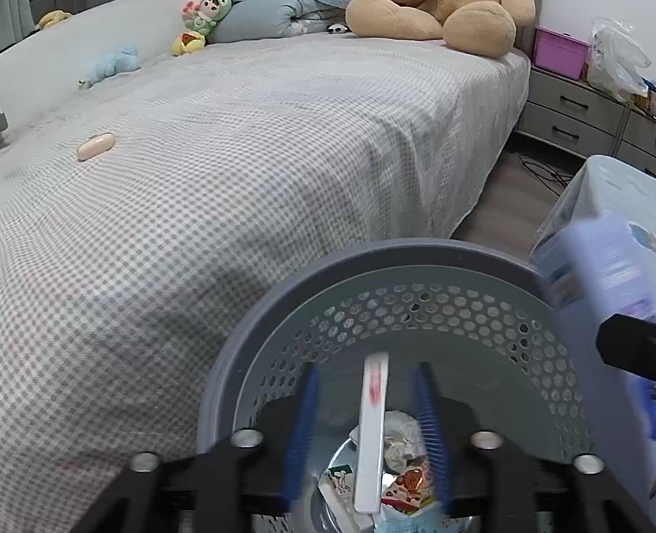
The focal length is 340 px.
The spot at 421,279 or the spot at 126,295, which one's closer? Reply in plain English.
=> The spot at 126,295 is closest.
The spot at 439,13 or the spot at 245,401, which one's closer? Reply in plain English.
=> The spot at 245,401 is closest.
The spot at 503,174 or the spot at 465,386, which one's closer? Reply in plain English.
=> The spot at 465,386 is closest.
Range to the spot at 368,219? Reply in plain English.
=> It's about 35.1 cm away.
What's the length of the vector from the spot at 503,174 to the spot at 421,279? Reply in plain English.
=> My estimate is 120.8 cm.
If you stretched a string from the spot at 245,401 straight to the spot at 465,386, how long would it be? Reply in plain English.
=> Close to 21.9 cm.
